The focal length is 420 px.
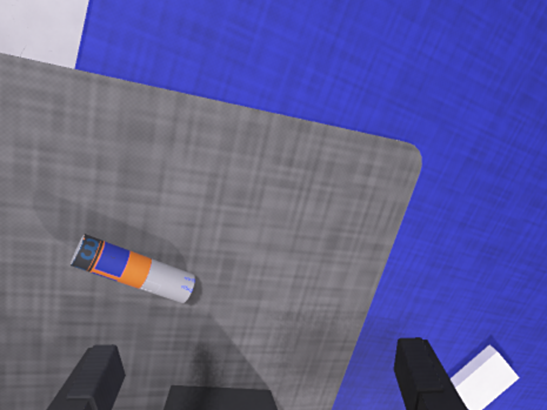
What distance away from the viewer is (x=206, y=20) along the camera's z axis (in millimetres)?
212

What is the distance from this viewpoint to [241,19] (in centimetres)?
21.6

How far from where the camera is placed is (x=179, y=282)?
239 mm

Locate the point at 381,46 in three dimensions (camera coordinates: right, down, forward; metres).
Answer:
(0.060, -0.088, 0.241)

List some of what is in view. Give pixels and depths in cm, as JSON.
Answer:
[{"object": "tile", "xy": [484, 380], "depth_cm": 36.8}, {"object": "battery", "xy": [132, 269], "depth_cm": 22.7}]

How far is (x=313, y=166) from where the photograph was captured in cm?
25.5

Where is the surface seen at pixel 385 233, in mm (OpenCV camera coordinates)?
(77, 20, 288)

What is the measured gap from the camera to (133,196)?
23.1 centimetres

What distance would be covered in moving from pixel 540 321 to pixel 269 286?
0.27m

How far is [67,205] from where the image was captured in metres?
0.22

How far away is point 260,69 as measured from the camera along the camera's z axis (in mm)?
227

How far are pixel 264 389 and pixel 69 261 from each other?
16.9 cm

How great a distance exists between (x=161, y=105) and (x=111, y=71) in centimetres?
2.7

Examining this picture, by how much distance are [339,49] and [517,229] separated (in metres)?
0.20

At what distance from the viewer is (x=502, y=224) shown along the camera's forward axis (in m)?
0.32
